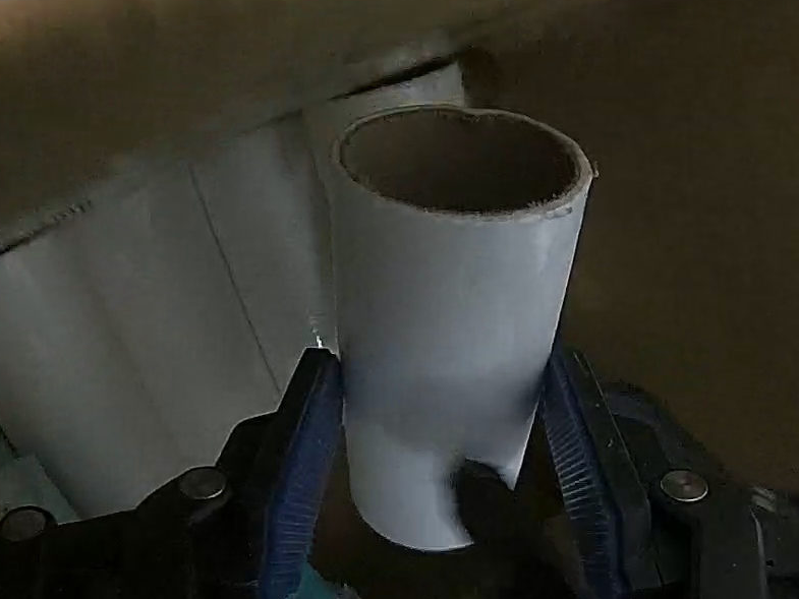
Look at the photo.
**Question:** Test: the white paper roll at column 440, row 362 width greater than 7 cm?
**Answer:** No

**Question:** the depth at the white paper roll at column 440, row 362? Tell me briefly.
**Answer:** 9.9 cm from the camera.

